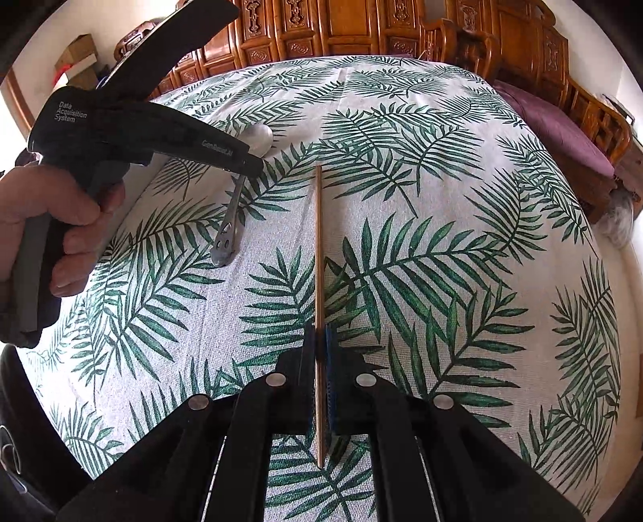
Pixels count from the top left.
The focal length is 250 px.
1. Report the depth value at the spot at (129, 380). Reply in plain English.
It's about 12.3 centimetres away.
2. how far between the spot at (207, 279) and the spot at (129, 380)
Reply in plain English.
approx 9.8 centimetres
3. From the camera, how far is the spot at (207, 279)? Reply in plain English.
15.6 centimetres or so.
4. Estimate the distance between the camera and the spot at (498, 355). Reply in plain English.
Depth: 10.8 centimetres.
